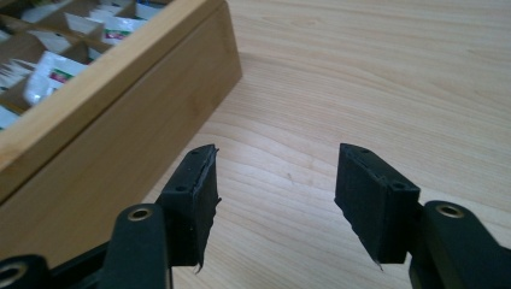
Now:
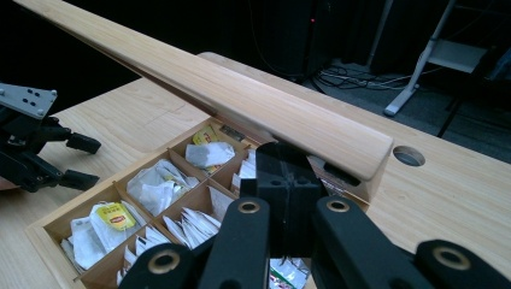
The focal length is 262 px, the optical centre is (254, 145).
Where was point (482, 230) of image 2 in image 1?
[401, 30]
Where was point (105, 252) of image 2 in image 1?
out of view
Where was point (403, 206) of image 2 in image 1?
[311, 30]
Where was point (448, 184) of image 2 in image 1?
out of view
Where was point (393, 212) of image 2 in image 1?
[299, 38]
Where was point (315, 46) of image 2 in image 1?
out of view
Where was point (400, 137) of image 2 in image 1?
out of view
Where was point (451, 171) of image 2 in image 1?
out of view
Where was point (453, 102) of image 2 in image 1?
out of view
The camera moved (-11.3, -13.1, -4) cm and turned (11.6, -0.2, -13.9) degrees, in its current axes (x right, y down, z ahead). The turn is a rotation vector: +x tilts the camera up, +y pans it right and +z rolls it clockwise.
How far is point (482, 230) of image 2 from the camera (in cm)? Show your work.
Match in image 1: (401, 30)
Lens distortion: small
Corrected for the turn = (401, 30) rotated by (-11.6, 0.2, 13.9) degrees = (411, 124)
Shift in y = 124 − 230 = -106 px
Pixels from centre = 124 − 145 = -21 px
Depth = (focal length × move down − pixels from centre × move ahead) / shift = (262 × (-13.1) − (-21) × (-4)) / (-106) = (-3432.2 − 84) / (-106) = -3516.2 / (-106) = 33.2 cm
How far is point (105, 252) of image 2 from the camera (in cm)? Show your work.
Match in image 1: out of view, so can't triangulate
Depth ≈ 23.4 cm
